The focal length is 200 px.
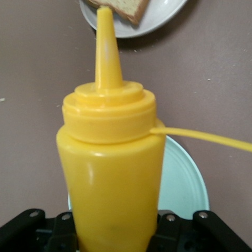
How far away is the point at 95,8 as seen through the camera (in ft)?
1.077

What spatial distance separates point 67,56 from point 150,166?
338mm

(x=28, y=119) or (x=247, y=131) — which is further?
(x=28, y=119)

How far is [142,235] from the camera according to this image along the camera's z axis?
98 millimetres

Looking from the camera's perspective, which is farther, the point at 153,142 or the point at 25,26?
the point at 25,26

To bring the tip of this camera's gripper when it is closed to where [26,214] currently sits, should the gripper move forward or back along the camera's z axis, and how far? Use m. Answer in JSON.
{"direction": "back", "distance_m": 0.051}

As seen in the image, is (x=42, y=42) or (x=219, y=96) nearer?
(x=219, y=96)

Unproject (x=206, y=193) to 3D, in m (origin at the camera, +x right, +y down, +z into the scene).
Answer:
(0.094, 0.079, 0.232)

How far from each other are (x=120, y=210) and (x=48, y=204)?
12.19 inches

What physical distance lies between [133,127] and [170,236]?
0.057 metres

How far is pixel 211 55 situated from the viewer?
0.857 feet

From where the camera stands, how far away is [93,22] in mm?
323

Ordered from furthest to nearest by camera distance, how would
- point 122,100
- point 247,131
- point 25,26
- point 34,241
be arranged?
point 25,26 → point 247,131 → point 34,241 → point 122,100

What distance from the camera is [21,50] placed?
1.389 feet

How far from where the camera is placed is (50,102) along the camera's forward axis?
375mm

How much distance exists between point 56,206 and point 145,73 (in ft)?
0.850

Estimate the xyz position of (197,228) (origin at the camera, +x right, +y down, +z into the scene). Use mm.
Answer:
(39, 56, 108)

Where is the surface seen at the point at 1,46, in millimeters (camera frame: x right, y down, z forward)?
(-268, -171, 452)

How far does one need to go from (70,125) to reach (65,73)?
0.306 meters

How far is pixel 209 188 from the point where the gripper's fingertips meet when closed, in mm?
133

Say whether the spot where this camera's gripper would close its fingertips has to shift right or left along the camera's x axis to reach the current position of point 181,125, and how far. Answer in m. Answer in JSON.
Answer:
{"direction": "right", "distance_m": 0.076}

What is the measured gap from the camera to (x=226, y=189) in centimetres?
23.6

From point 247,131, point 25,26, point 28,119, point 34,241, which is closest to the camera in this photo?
point 34,241

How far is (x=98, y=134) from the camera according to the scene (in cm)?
7.9

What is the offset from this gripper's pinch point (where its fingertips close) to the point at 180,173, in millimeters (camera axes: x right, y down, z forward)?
(70, 0, 88)

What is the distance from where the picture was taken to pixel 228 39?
9.99 inches

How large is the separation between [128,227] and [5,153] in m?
0.398
